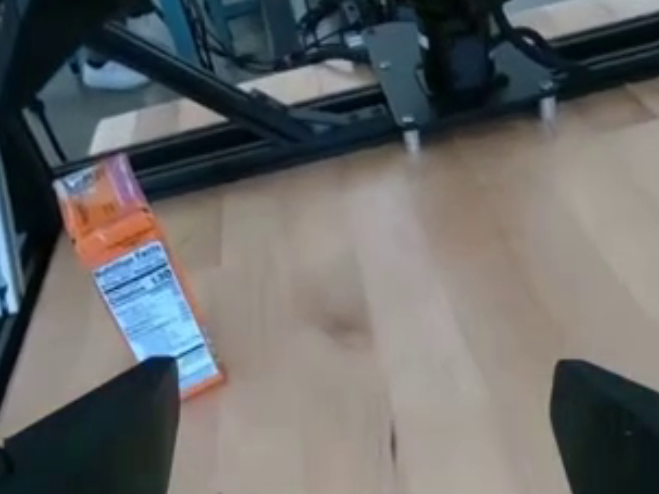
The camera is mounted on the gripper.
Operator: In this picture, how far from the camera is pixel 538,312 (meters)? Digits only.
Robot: 0.395
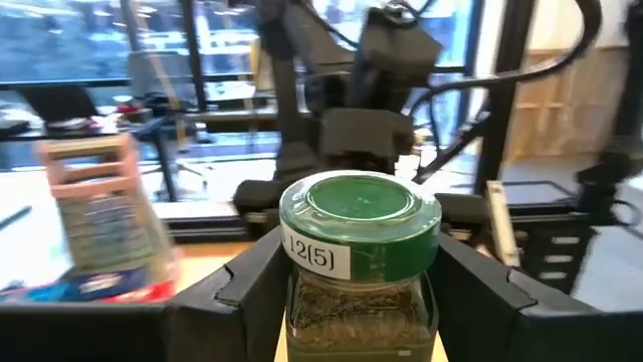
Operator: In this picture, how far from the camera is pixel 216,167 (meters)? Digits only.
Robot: 3.167
